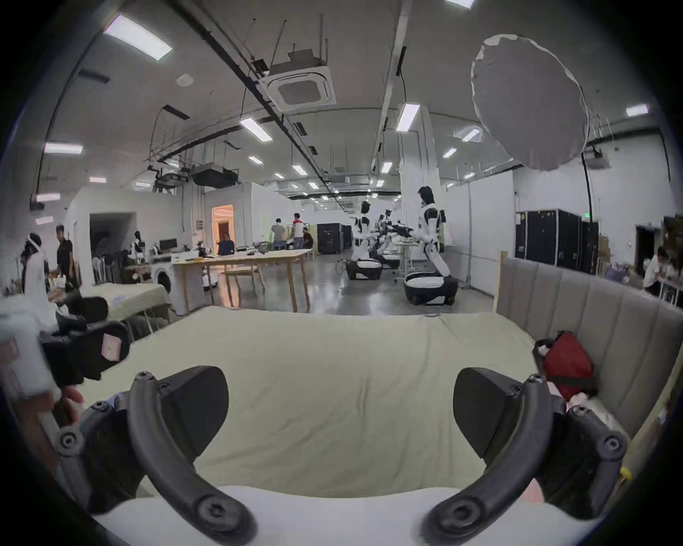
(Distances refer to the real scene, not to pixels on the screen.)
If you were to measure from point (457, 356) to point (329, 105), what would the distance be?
6926mm

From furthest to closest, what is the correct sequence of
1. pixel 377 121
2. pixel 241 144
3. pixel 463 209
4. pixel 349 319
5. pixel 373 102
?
pixel 241 144 → pixel 377 121 → pixel 373 102 → pixel 463 209 → pixel 349 319

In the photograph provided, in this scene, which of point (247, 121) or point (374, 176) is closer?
point (247, 121)

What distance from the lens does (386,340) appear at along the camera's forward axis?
2.779ft

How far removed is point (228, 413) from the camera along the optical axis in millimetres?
415

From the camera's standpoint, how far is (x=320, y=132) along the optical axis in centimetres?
648.1

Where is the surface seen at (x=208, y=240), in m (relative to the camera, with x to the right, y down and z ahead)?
(-5.199, -1.267, 6.733)

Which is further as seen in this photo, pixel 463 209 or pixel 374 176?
pixel 374 176

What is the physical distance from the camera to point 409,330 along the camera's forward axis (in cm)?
91.9

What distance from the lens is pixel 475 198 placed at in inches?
101.96

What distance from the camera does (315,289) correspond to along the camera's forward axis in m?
3.494

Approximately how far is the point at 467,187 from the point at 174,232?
8683 mm

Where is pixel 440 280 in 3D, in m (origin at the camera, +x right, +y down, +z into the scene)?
(1.246, 0.098, 2.333)

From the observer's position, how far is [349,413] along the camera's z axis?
1.492 ft

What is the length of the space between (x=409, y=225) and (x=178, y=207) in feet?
26.738

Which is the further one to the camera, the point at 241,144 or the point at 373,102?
the point at 241,144

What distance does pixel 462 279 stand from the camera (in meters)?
3.154

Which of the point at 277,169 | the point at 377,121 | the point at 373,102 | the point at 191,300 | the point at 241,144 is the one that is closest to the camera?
the point at 191,300

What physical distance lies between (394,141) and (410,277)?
250.58 inches

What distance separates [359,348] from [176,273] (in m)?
2.582

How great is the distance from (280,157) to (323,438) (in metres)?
9.349

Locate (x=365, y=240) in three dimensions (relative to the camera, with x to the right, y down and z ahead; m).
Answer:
(0.462, -0.623, 3.829)

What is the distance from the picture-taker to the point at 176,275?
207.2 centimetres
